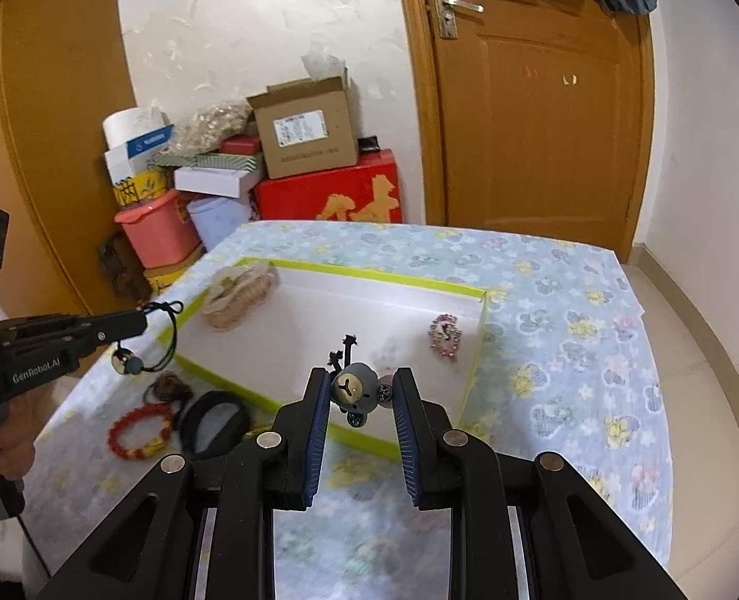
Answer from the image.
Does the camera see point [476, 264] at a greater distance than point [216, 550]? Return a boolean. True
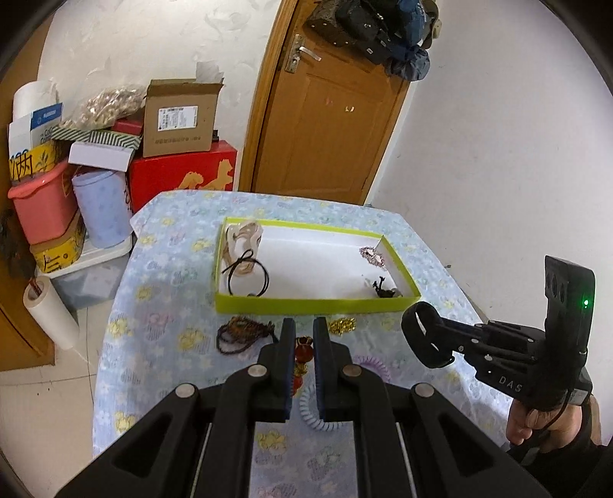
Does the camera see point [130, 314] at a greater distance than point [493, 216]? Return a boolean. False
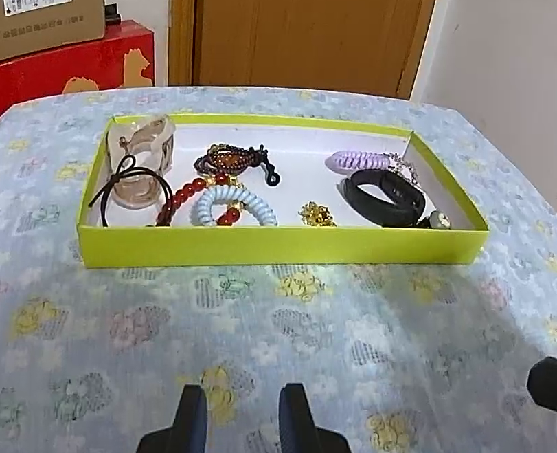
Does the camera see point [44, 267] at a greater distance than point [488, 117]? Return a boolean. False
